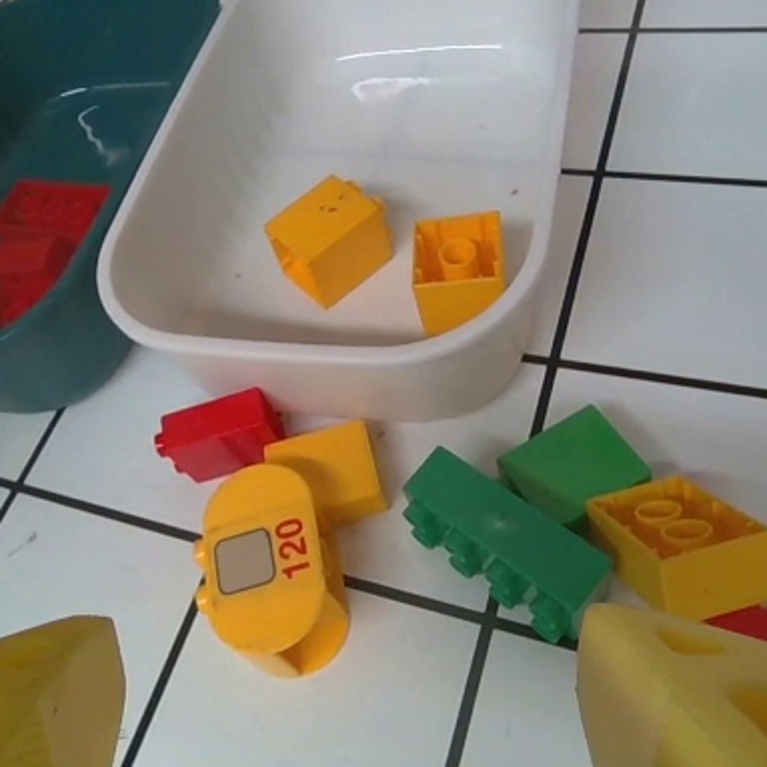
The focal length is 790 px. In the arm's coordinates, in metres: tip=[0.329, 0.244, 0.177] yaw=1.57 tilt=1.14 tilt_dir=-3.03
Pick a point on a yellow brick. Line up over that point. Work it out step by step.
Yellow brick: pixel (683, 543)
Where the gripper would land: below the image
Offset right in the image ≈ 0.064 m
Offset up in the image ≈ 0.061 m
Image right, in the arm's axes = (cos(yaw), sin(yaw)) = (cos(1.57), sin(1.57)) = (0.001, 1.000)
Image up, in the arm's axes = (-sin(yaw), cos(yaw)) = (-1.000, 0.001)
Move = offset right × image right + offset up × image up = 0.064 × (0.001, 1.000) + 0.061 × (-1.000, 0.001) = (-0.061, 0.064) m
Target = tip + move = (0.329, 0.244) + (-0.061, 0.064) = (0.268, 0.308) m
Length of the move = √((-0.061)² + 0.064²) = 0.088 m
Lined up before the move (within 0.02 m)? 0.088 ≥ 0.02, so no
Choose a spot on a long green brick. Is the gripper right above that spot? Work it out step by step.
Long green brick: pixel (505, 541)
Where the gripper would land: below the image
Offset right in the image ≈ 0.017 m
Offset up in the image ≈ 0.072 m
Image right, in the arm's axes = (cos(yaw), sin(yaw)) = (cos(1.57), sin(1.57)) = (0.001, 1.000)
Image up, in the arm's axes = (-sin(yaw), cos(yaw)) = (-1.000, 0.001)
Move = offset right × image right + offset up × image up = 0.017 × (0.001, 1.000) + 0.072 × (-1.000, 0.001) = (-0.072, 0.017) m
Target = tip + move = (0.329, 0.244) + (-0.072, 0.017) = (0.257, 0.261) m
Length of the move = √((-0.072)² + 0.017²) = 0.074 m
Lined up (within 0.02 m)? 0.074 ≥ 0.02, so no
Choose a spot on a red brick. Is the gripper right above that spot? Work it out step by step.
Red brick: pixel (219, 433)
Where the gripper would land: below the image
Offset right in the image ≈ -0.075 m
Offset up in the image ≈ 0.123 m
Image right, in the arm's axes = (cos(yaw), sin(yaw)) = (cos(1.57), sin(1.57)) = (0.001, 1.000)
Image up, in the arm's axes = (-sin(yaw), cos(yaw)) = (-1.000, 0.001)
Move = offset right × image right + offset up × image up = -0.075 × (0.001, 1.000) + 0.123 × (-1.000, 0.001) = (-0.123, -0.075) m
Target = tip + move = (0.329, 0.244) + (-0.123, -0.075) = (0.206, 0.169) m
Length of the move = √((-0.123)² + (-0.075)²) = 0.144 m
Lined up (within 0.02 m)? 0.144 ≥ 0.02, so no
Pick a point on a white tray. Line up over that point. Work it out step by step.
White tray: pixel (429, 55)
Where the gripper would land: below the image
Offset right in the image ≈ 0.018 m
Offset up in the image ≈ 0.344 m
Image right, in the arm's axes = (cos(yaw), sin(yaw)) = (cos(1.57), sin(1.57)) = (0.001, 1.000)
Image up, in the arm's axes = (-sin(yaw), cos(yaw)) = (-1.000, 0.001)
Move = offset right × image right + offset up × image up = 0.018 × (0.001, 1.000) + 0.344 × (-1.000, 0.001) = (-0.344, 0.018) m
Target = tip + move = (0.329, 0.244) + (-0.344, 0.018) = (-0.015, 0.262) m
Length of the move = √((-0.344)² + 0.018²) = 0.344 m
Lined up before the move (within 0.02 m)? 0.344 ≥ 0.02, so no
